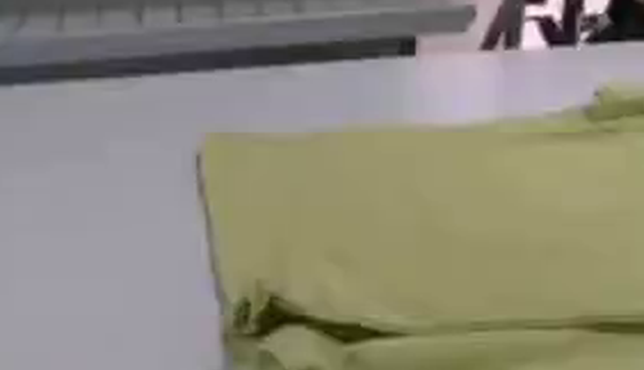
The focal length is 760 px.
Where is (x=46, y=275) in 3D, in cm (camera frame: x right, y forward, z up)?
(-12.9, 34.2, -4.2)

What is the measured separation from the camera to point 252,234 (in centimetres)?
36.3

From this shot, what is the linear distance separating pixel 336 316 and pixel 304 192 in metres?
0.118

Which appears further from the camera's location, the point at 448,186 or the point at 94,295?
the point at 448,186

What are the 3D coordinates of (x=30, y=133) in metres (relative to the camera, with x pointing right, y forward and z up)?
(-0.202, 0.511, 0.035)

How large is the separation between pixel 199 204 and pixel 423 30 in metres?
0.784

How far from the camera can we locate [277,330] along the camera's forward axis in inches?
11.15

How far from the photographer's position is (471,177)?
16.79 inches

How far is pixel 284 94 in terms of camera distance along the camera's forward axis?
1.909 feet

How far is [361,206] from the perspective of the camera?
393mm

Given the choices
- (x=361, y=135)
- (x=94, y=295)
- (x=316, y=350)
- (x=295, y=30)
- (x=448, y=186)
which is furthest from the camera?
(x=295, y=30)

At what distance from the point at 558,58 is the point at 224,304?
0.453 metres

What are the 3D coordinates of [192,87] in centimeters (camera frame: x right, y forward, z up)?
(-10.4, 60.3, 7.7)

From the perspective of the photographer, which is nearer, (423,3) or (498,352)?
(498,352)

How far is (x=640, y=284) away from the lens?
1.083 ft

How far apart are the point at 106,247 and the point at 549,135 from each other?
28.3 centimetres

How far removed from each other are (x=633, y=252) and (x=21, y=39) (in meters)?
0.899

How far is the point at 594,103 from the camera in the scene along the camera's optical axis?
53.3 centimetres

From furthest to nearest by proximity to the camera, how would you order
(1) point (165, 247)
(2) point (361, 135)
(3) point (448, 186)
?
(2) point (361, 135)
(3) point (448, 186)
(1) point (165, 247)

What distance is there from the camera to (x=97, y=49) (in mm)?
1042

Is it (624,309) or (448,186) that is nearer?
(624,309)

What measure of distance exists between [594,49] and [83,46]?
67.3cm

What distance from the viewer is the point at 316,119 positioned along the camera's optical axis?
1.744 feet
